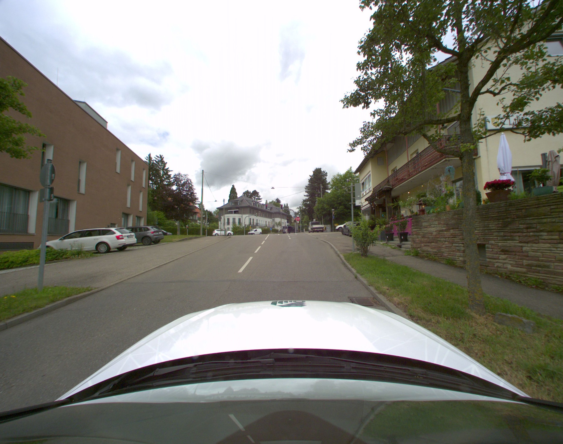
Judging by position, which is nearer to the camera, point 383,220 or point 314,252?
point 314,252

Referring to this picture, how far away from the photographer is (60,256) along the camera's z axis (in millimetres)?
10079

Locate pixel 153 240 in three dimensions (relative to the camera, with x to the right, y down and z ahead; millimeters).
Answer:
(-10195, 1522, 16320)

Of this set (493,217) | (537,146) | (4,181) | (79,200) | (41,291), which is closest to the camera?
(41,291)

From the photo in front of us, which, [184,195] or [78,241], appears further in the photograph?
[184,195]

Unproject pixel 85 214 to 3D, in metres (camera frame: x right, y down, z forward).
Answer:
(-15.97, -0.51, 16.78)

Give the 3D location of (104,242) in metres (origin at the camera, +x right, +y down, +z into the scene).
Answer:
(-10.13, 1.20, 11.81)

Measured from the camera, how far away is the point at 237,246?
14.8 m

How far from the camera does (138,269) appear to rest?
7.73 m

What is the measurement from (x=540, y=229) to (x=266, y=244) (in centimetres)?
1288

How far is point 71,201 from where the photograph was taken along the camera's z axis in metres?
15.8

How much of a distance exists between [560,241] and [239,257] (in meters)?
9.65

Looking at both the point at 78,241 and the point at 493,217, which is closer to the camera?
the point at 493,217

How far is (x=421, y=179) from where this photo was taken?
502 inches

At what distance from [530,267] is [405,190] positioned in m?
12.1

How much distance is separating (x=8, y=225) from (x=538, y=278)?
21849 millimetres

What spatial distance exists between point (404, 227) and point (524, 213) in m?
6.73

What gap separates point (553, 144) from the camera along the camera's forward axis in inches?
348

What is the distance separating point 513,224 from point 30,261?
714 inches

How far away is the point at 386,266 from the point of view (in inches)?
231

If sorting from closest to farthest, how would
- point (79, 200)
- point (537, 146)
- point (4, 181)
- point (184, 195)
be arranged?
point (537, 146)
point (4, 181)
point (79, 200)
point (184, 195)

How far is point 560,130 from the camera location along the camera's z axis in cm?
353

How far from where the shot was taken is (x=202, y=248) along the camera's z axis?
1425cm
